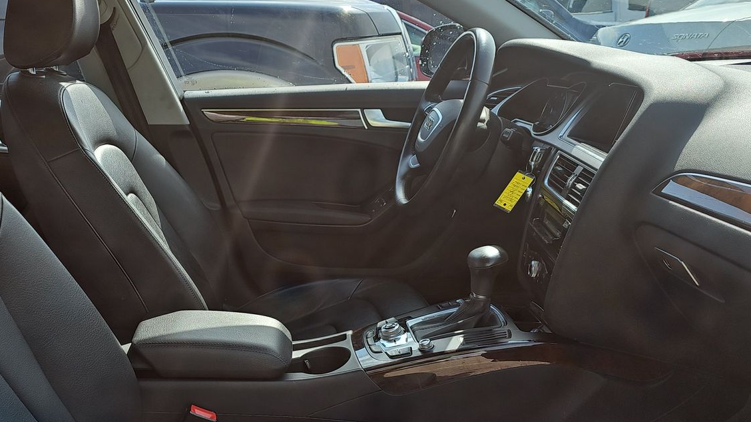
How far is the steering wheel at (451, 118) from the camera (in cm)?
145.6
